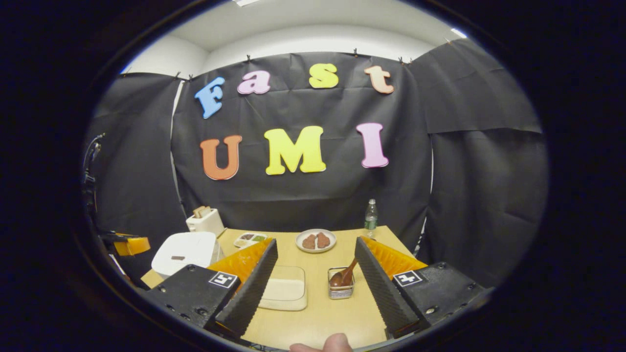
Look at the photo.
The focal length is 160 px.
[INFO] depth of point <305, 155>: 0.94 m
[INFO] depth of point <253, 164>: 0.92 m
[INFO] point <338, 87> camera distance: 0.91 m
[INFO] measured depth of point <410, 176>: 0.91 m
[INFO] point <254, 238> vs point <336, 78> farther: point <336, 78>
